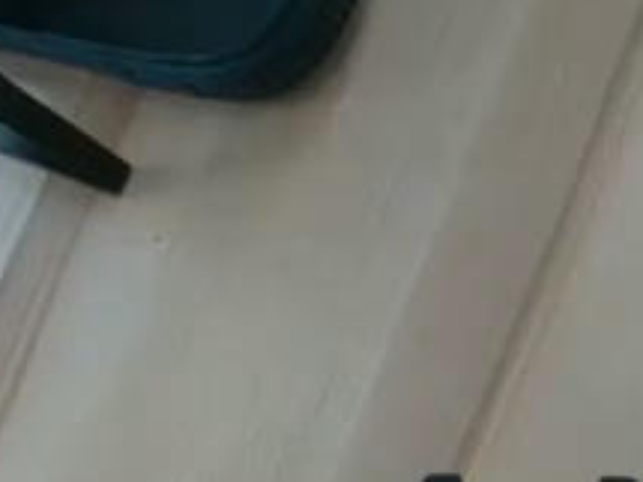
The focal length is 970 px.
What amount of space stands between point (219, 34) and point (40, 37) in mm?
61

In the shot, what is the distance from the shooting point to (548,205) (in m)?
0.257

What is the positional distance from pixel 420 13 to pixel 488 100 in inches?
1.41

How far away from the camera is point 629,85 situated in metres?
0.258

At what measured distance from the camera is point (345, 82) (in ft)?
0.957

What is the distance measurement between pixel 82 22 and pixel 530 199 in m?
0.141

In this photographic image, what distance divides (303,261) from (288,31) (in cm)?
6.3

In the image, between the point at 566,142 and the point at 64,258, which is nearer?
the point at 566,142

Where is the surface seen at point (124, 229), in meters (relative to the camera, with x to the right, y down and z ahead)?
(-0.059, -0.003, 0.308)

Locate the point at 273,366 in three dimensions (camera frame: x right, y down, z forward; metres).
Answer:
(-0.013, 0.036, 0.275)

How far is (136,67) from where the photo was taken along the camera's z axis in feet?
0.965

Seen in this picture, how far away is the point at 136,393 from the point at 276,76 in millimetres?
101

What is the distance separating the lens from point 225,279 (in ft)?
0.948

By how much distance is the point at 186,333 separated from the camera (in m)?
0.289

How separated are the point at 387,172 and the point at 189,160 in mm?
64

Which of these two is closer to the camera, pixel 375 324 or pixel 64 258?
pixel 375 324

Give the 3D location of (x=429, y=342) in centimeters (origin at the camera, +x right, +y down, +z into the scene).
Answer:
(2.9, 2.8, 25.9)

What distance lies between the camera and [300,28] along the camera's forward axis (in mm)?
276

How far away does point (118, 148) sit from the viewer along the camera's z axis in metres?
0.317

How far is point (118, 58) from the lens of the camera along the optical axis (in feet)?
0.964
